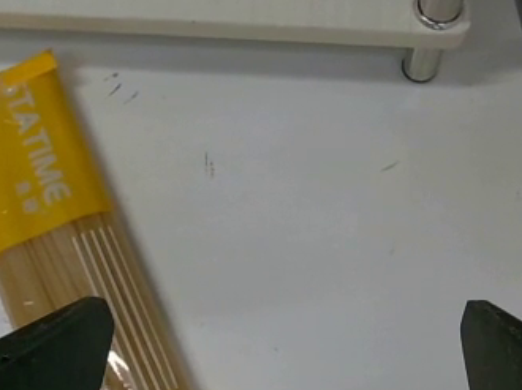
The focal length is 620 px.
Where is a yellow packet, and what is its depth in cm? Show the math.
Position in the image: (65, 255)
Opposite edges: (1, 302), (135, 248)
Apparent span = sqrt((135 - 1)^2 + (302 - 248)^2) = 144 px
Actual span ≈ 8.5 cm
Depth = focal length * actual span / apparent span = 620 * 8.5 / 144 = 36.6 cm
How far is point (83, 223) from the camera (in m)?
0.378
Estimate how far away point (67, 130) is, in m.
0.395
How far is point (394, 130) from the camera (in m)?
0.423
